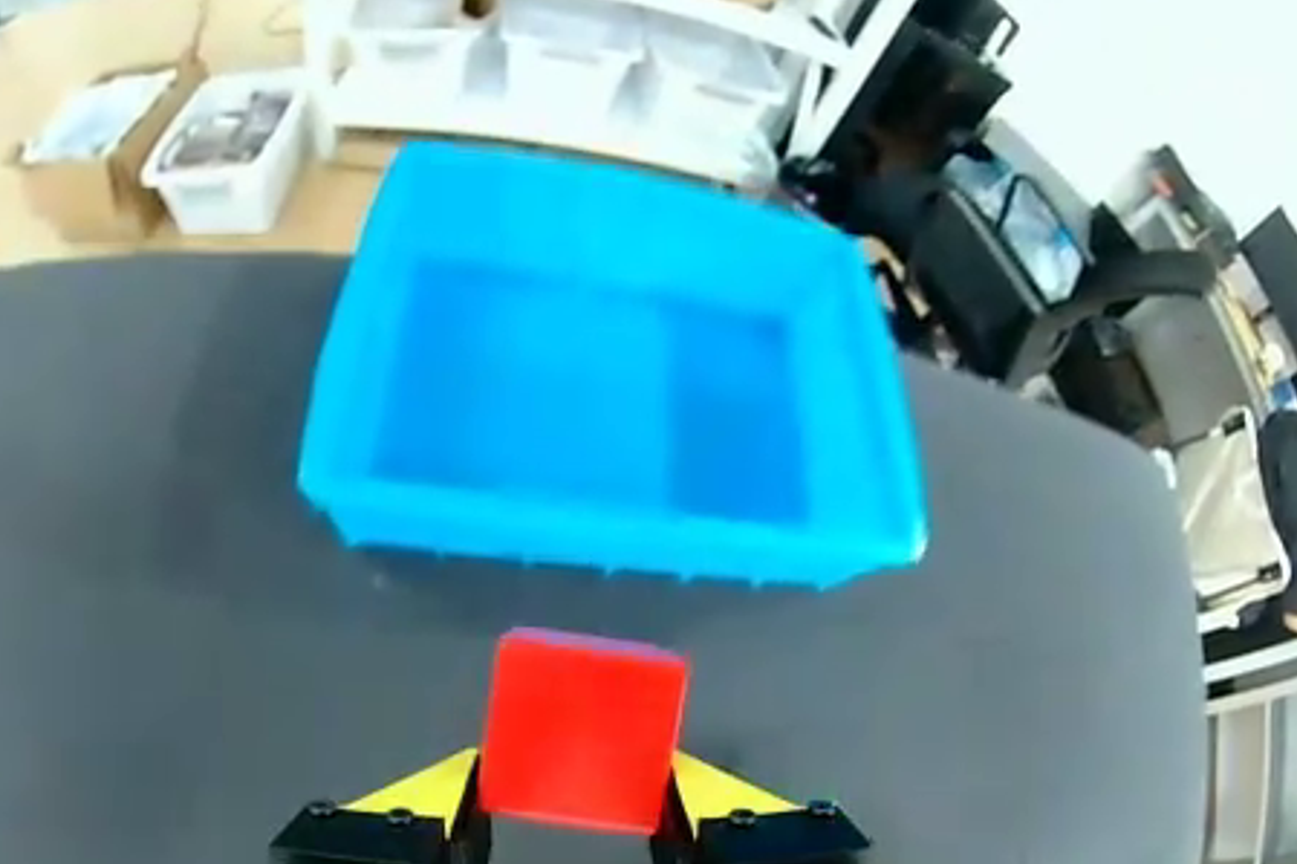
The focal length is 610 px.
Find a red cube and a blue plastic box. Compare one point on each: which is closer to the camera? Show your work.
Red cube: at (582, 729), depth ~ 9.9 cm
Blue plastic box: at (587, 365), depth ~ 28.3 cm
Depths: 9.9 < 28.3
Answer: red cube
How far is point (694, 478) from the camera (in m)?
0.276
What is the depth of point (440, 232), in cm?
26.5
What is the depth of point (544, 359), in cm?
27.9
